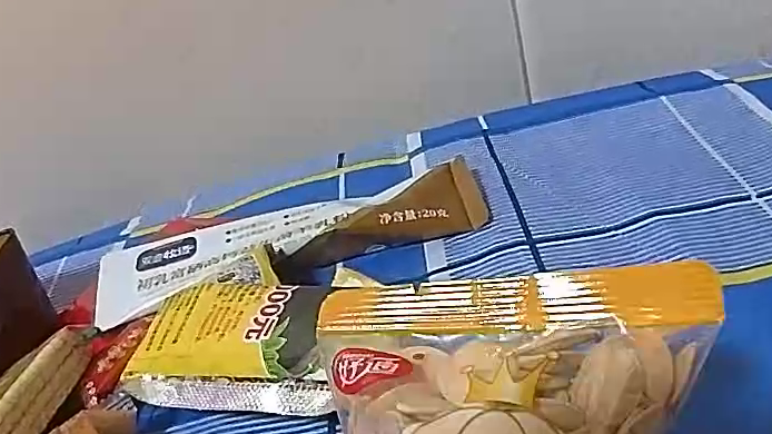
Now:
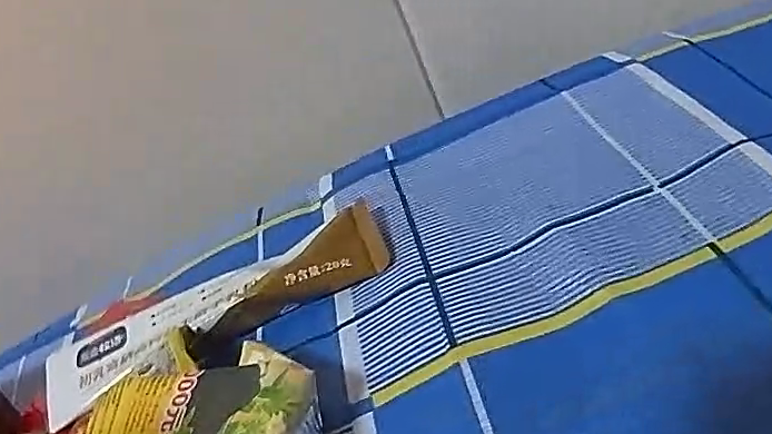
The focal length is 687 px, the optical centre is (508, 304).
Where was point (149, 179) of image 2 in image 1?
[229, 105]
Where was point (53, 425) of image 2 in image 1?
[102, 324]
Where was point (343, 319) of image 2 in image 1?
[436, 267]
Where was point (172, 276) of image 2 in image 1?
[243, 201]
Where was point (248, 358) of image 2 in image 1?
[344, 282]
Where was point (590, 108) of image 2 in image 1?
[687, 116]
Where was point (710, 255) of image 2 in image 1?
out of view
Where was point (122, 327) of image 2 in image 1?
[192, 238]
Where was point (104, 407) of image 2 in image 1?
[173, 309]
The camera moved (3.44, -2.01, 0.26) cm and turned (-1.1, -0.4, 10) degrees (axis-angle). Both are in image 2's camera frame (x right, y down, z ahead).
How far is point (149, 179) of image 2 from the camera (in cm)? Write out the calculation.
In image 1: (229, 105)
Lens distortion: too large to triangulate
Estimated depth: about 37.5 cm
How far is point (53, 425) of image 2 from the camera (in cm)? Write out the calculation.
In image 1: (102, 324)
Lens distortion: too large to triangulate
Estimated depth: about 25.1 cm
